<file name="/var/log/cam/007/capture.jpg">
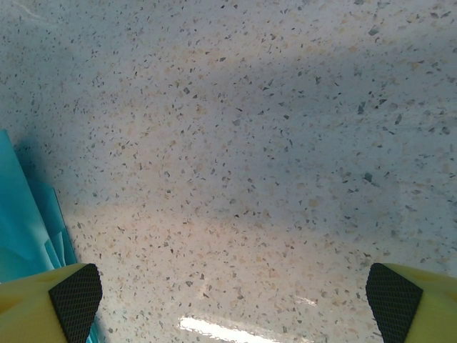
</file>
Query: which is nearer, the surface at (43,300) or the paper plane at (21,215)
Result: surface at (43,300)
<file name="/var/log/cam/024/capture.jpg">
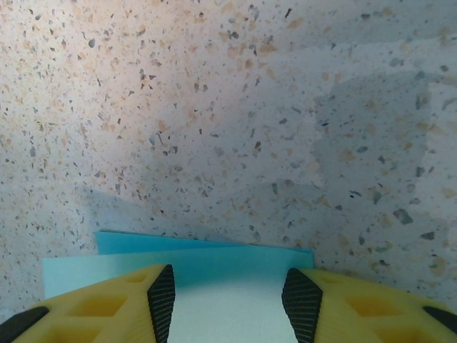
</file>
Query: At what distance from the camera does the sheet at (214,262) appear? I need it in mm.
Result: 102
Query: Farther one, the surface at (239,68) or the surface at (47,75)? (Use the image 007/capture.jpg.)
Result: surface at (47,75)
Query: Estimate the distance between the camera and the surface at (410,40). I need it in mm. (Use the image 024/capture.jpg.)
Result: 67
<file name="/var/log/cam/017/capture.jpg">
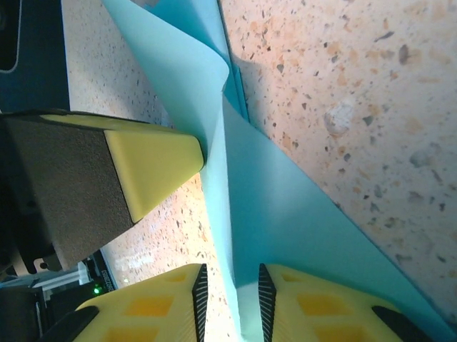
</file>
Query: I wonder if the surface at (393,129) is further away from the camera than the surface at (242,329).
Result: no
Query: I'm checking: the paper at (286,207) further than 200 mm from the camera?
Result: no
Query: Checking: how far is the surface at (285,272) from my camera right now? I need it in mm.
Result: 81
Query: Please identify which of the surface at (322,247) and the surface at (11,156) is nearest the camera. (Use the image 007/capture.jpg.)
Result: surface at (322,247)
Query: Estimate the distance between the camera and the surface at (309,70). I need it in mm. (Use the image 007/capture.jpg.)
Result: 140
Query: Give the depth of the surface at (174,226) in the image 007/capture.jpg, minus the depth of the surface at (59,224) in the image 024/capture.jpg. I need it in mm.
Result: 32
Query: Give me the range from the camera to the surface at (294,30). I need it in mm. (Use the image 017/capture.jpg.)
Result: 79
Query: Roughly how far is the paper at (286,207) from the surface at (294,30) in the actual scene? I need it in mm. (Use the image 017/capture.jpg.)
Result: 53
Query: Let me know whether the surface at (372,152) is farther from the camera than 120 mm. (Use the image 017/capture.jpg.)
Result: no
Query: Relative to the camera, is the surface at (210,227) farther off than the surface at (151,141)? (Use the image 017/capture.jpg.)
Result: yes
